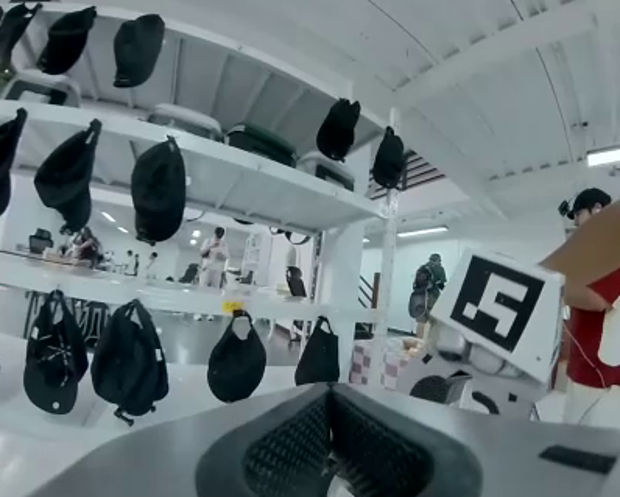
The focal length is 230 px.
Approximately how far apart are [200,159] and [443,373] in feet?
2.461

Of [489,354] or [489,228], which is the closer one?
[489,354]

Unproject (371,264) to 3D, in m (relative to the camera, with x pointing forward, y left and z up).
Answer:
(4.949, -1.326, -0.329)

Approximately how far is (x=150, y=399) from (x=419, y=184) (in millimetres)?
4420

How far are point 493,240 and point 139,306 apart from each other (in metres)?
4.653

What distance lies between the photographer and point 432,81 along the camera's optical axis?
1.548 meters

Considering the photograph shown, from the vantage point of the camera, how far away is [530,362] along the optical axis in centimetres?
9.9

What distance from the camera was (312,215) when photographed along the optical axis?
44.04 inches

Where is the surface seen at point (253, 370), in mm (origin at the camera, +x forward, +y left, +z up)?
(537, 146, -302)

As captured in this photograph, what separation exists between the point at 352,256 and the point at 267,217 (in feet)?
1.777

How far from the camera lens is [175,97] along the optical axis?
37.10 inches

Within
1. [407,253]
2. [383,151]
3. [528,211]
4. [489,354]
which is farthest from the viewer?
[407,253]

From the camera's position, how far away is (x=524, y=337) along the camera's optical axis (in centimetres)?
10.5

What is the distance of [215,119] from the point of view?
1106 millimetres

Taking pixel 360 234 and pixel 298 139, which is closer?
pixel 298 139

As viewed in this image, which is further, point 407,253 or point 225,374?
point 407,253

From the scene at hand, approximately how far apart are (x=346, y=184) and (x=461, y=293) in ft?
3.288

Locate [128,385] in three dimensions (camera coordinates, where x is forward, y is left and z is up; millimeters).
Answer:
(392, 400, -287)

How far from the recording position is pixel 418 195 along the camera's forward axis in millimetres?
3896

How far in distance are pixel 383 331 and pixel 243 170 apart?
774 millimetres

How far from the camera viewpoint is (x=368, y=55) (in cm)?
156.7

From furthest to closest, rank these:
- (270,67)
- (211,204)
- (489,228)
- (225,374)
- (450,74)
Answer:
(489,228) → (450,74) → (211,204) → (270,67) → (225,374)

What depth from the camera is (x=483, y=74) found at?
138.6 cm
